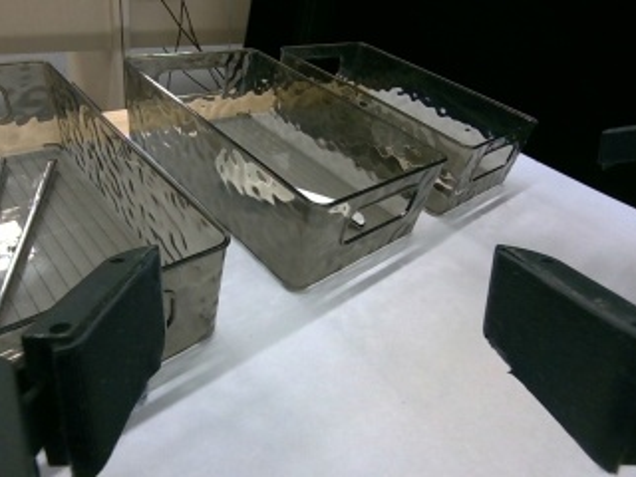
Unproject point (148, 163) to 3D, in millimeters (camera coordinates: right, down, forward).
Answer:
(-105, -46, 261)

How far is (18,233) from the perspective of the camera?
0.939 feet

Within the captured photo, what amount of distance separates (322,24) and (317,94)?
37.03 inches

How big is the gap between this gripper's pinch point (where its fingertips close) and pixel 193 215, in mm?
147

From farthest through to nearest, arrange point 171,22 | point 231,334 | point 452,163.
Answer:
point 171,22
point 452,163
point 231,334

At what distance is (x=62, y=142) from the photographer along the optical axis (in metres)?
0.368

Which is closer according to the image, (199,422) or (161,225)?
(199,422)

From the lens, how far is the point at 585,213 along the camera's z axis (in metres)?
0.504

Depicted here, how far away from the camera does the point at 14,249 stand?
0.274 meters

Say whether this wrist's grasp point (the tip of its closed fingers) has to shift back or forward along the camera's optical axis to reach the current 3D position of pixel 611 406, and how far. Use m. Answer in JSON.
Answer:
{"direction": "back", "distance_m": 0.045}

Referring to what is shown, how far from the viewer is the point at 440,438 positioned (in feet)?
0.799

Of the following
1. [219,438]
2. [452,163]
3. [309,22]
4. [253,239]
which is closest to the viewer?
[219,438]

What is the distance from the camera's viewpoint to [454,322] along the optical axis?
0.319 m

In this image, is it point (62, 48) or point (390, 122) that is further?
point (62, 48)

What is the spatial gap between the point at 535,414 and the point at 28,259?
336 millimetres

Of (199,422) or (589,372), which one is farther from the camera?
(199,422)

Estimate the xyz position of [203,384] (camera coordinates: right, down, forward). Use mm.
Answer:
(-64, 81, 235)

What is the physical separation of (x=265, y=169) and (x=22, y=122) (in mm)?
232

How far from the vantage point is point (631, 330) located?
0.066 meters

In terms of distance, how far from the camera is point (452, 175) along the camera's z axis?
0.401m

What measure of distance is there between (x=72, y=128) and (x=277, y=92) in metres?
0.214

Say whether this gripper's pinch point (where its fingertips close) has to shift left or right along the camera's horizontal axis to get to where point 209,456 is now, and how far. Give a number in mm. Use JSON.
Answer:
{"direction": "left", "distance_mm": 56}

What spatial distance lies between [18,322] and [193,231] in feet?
0.345

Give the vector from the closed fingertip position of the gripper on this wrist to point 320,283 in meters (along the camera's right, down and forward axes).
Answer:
(-0.001, 0.025, 0.206)

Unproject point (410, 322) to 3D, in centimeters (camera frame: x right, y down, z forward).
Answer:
(6.5, 6.0, 30.9)

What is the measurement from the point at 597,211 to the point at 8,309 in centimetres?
57.9

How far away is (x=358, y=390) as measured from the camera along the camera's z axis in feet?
0.839
